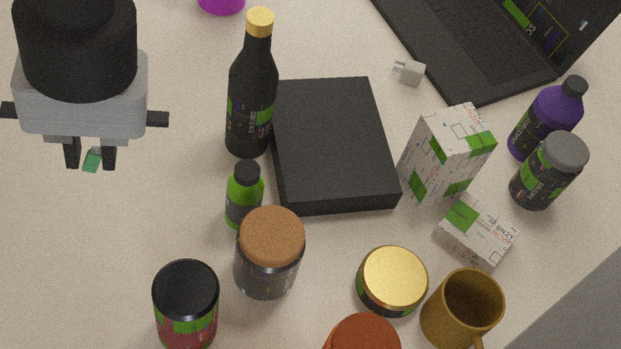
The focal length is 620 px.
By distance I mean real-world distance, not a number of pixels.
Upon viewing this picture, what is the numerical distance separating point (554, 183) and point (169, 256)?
493 millimetres

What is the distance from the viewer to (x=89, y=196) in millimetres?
777

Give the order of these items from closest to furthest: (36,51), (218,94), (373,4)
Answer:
(36,51) < (218,94) < (373,4)

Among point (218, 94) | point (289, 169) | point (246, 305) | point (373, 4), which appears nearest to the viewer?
point (246, 305)

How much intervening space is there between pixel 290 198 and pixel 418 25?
0.418 meters

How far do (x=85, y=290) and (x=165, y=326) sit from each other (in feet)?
0.489

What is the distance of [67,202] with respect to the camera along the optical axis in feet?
2.520

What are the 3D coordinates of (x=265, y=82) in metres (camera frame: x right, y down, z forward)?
(-0.052, -0.107, 0.723)

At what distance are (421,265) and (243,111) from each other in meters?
0.285

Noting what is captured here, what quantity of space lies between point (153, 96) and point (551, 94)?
54.2cm

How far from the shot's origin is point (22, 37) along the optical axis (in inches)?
14.05

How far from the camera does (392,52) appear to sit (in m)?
0.993

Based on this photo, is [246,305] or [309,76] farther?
[309,76]

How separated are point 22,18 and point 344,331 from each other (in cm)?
40.2

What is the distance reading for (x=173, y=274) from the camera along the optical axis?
61.0 cm

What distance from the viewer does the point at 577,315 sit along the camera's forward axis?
5.217 feet

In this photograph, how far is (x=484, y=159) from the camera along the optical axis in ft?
2.586

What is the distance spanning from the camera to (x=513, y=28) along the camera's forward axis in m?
1.047

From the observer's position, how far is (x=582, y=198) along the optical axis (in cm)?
89.2

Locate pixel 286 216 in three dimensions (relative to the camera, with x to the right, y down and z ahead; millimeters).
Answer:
(-26, 46, 683)

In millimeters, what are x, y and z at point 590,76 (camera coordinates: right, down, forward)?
(462, -162, 1032)

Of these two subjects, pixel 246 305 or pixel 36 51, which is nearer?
pixel 36 51
